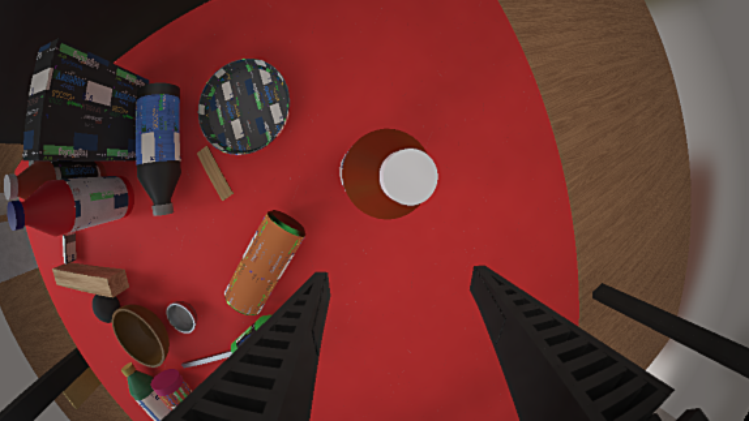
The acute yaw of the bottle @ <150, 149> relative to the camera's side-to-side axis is 86 deg.
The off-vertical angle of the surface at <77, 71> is 0 deg.
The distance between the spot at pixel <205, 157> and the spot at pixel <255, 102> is 10cm.
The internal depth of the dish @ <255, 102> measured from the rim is 2cm.
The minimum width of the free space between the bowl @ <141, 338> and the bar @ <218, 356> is 4cm.
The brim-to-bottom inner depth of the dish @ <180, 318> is 2cm.
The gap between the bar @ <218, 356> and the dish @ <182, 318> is 6cm.
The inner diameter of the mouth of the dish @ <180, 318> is 5cm.
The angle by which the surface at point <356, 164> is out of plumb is 28 deg.
